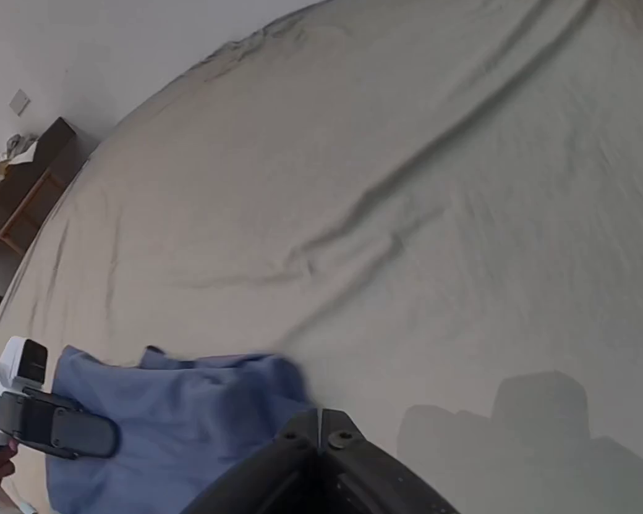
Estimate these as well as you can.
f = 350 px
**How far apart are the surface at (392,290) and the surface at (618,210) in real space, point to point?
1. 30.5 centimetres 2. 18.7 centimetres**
2. 18.7 centimetres

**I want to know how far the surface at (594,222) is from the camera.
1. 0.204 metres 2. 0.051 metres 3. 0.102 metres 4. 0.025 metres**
1. 0.204 metres

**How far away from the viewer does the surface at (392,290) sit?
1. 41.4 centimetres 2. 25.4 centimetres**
2. 25.4 centimetres

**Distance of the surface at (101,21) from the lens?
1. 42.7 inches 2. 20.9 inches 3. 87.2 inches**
1. 42.7 inches

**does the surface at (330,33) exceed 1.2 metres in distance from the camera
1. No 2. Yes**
1. No

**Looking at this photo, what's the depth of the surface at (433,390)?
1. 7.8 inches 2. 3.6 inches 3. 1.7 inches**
1. 7.8 inches

